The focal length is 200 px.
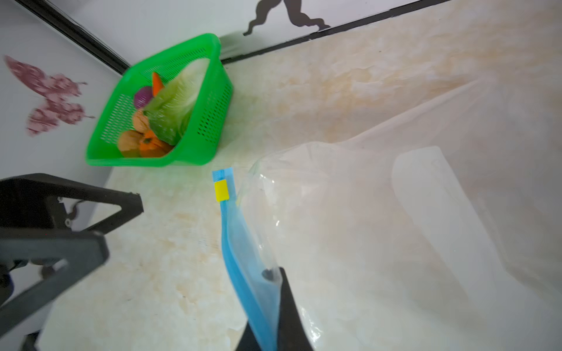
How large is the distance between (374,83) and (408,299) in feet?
0.855

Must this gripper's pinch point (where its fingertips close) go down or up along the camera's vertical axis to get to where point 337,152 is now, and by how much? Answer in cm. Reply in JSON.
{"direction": "up", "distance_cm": 7.0}

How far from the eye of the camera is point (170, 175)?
447 mm

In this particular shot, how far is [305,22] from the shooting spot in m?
0.404

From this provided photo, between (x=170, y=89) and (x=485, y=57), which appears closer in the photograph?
(x=485, y=57)

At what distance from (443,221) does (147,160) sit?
412 millimetres

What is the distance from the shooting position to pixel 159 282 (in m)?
0.355

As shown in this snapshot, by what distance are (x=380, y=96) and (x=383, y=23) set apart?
0.441ft

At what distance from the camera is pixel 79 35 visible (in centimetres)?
54.8

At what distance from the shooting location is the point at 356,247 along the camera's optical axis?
23.4 cm

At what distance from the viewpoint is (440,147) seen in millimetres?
229

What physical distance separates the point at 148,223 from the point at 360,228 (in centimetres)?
42.0

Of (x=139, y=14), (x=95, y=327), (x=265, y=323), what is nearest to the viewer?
(x=265, y=323)

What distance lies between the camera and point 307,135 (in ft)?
1.040

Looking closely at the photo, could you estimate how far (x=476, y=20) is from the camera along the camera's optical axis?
25.8 centimetres

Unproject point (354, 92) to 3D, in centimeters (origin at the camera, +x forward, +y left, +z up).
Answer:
(30.5, -12.6, 10.8)

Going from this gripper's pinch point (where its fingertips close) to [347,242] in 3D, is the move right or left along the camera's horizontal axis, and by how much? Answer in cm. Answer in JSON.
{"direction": "right", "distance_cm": 9.2}

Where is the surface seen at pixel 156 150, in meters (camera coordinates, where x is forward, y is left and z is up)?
(0.416, 0.246, 0.033)

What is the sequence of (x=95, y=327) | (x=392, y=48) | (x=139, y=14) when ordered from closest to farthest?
1. (x=392, y=48)
2. (x=95, y=327)
3. (x=139, y=14)

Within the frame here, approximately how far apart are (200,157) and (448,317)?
1.251 ft

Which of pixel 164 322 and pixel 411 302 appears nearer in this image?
pixel 411 302

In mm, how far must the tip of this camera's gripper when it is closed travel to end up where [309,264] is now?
177

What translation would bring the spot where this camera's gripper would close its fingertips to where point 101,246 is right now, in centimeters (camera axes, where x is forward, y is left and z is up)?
(0.6, 8.7, 1.2)

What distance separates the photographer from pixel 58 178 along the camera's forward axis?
15.3 centimetres

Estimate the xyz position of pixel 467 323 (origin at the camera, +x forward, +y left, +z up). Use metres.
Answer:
(0.175, -0.173, -0.131)

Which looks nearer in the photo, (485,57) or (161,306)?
(485,57)

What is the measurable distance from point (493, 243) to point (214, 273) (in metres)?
0.335
